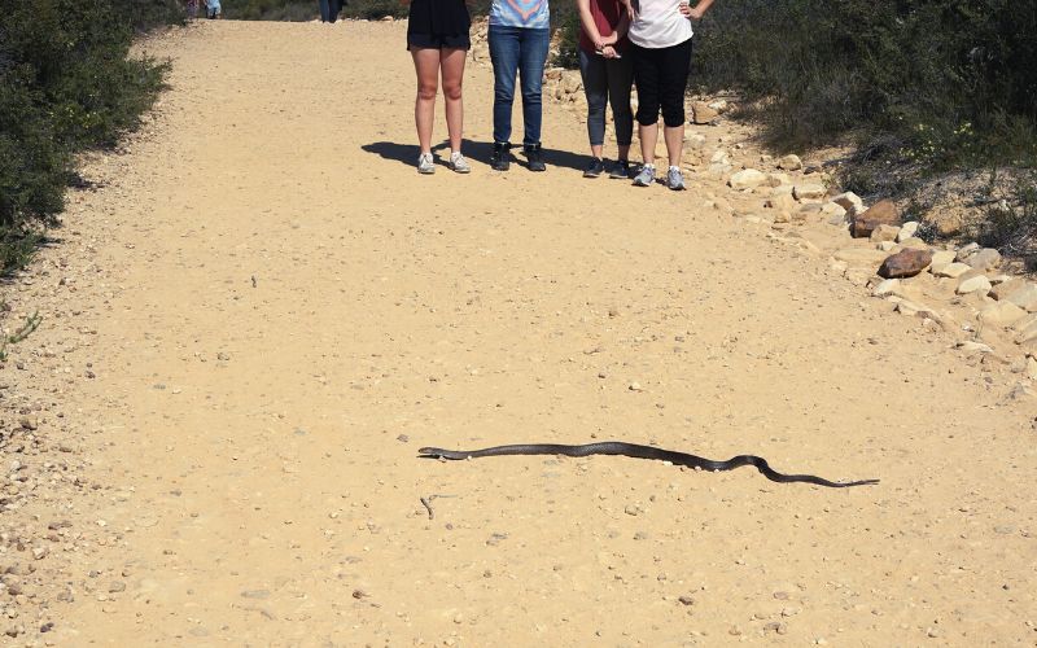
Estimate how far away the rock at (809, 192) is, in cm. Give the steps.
Endpoints: (792, 193), (826, 190)
True size ≈ 28.0 cm
Size in pixels = √((826 − 792)² + (193 − 190)²) = 34 px
Focal length ≈ 1270 px
Distance = focal length × true size ÷ size in pixels = 1270 × 28.0 ÷ 34 = 1045.9 cm
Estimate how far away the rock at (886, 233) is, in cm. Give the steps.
Endpoints: (871, 233), (898, 233)
True size ≈ 20.1 cm
Size in pixels = 898 − 871 = 27 px
Distance = focal length × true size ÷ size in pixels = 1270 × 20.1 ÷ 27 = 945.4 cm
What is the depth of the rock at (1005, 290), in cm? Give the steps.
Endpoints: (988, 294), (1022, 285)
True size ≈ 23.0 cm
Size in pixels = √((1022 − 988)² + (294 − 285)²) = 35 px
Distance = focal length × true size ÷ size in pixels = 1270 × 23.0 ÷ 35 = 834.6 cm
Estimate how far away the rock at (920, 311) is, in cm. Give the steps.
Endpoints: (894, 305), (942, 317)
True size ≈ 31.1 cm
Size in pixels = √((942 − 894)² + (317 − 305)²) = 49 px
Distance = focal length × true size ÷ size in pixels = 1270 × 31.1 ÷ 49 = 806.1 cm
